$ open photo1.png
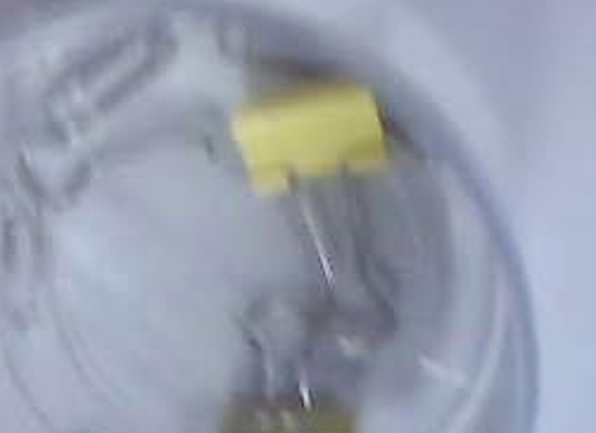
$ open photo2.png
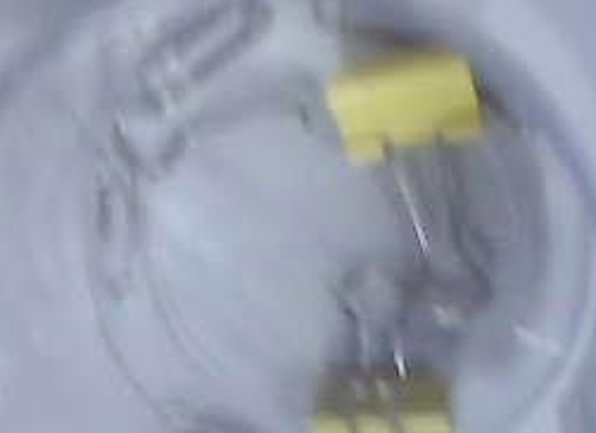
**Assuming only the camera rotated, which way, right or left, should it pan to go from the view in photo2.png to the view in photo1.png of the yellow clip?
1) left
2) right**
2)

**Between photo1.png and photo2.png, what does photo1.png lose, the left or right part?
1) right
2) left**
2)

